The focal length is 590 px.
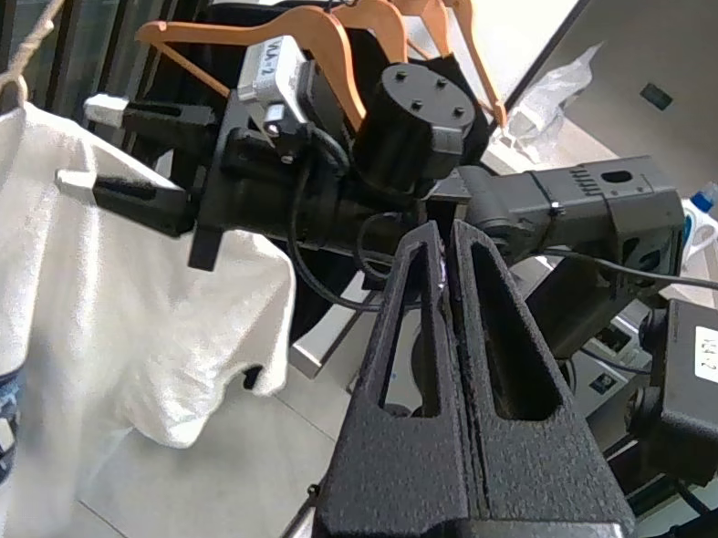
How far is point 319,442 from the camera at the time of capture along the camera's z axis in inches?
70.13

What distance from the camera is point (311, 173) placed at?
357mm

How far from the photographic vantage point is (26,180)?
0.413 meters

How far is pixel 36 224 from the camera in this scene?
0.434 meters

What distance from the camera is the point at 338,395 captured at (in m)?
1.905
